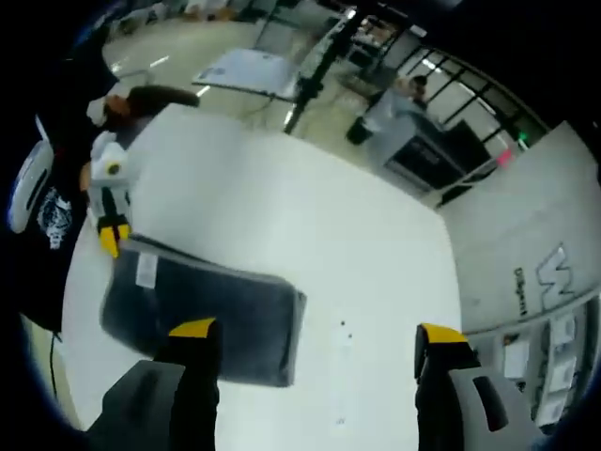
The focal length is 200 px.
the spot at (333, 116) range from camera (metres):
2.289
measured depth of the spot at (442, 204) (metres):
2.264
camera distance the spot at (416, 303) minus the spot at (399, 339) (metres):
0.078
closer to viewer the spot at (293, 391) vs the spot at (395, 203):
spot at (293, 391)
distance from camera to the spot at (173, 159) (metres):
0.338
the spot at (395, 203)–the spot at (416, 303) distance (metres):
0.337
